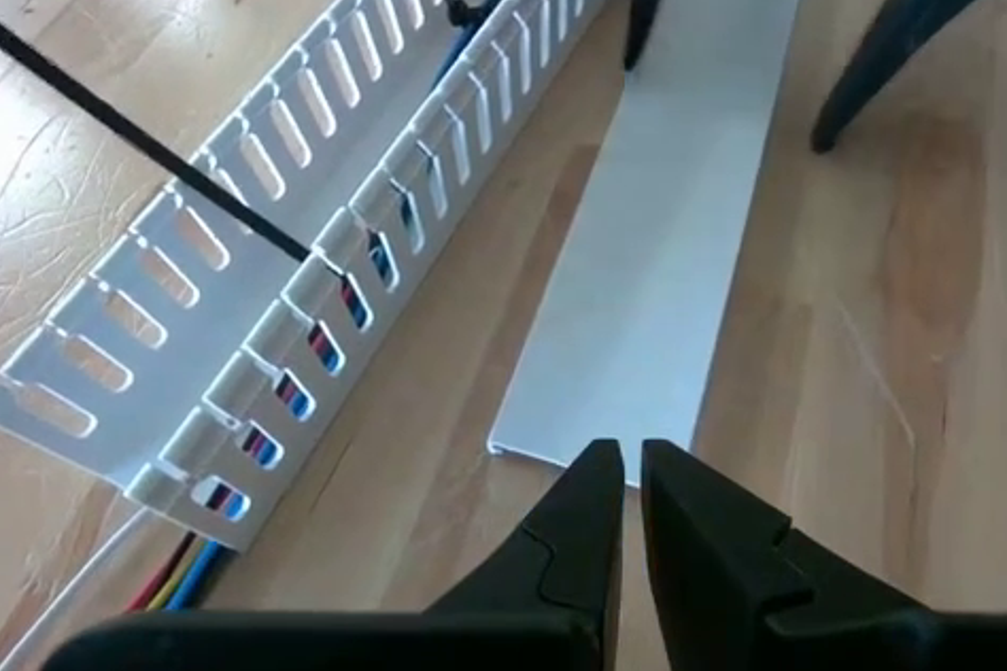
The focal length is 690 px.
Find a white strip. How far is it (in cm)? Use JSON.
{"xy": [610, 374], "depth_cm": 19.7}
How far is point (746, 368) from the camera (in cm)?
19.7
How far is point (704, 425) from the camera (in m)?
0.190
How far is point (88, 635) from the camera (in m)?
0.035
